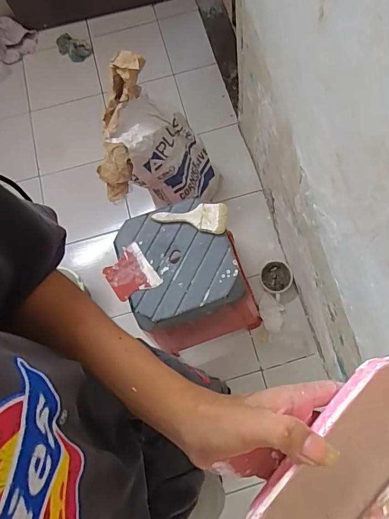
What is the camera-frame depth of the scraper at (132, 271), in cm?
95.3
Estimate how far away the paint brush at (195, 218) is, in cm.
98.4
